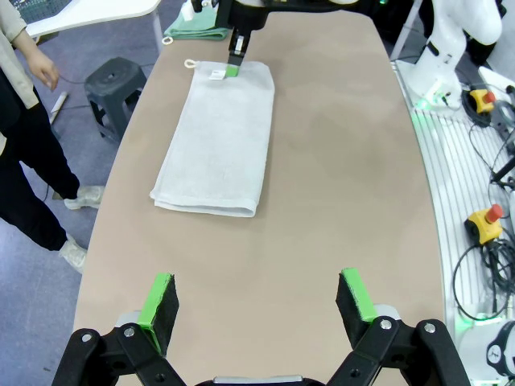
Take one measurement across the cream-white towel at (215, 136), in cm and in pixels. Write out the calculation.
Physical span: about 17.3 cm
Endpoints: (176, 130), (267, 144)
Span in pixels = sqrt((267 - 176)^2 + (144 - 130)^2) = 92 px
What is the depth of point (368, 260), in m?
0.431
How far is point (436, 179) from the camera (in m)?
0.672
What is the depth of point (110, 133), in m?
1.536
